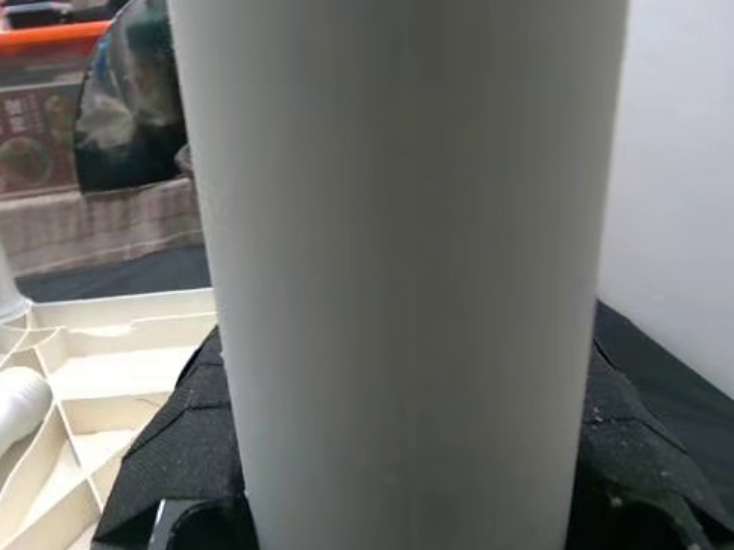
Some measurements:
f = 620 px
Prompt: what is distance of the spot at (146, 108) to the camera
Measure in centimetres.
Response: 106.2 centimetres

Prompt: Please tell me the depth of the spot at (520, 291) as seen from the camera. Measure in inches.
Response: 2.1 inches

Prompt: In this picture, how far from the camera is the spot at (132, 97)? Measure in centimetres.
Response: 104.0 centimetres

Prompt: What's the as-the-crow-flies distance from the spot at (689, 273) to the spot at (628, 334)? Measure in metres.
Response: 0.075 metres

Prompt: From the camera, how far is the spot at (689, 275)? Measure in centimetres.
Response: 52.1 centimetres

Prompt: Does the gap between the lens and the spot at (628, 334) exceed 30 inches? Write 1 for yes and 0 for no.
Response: 0

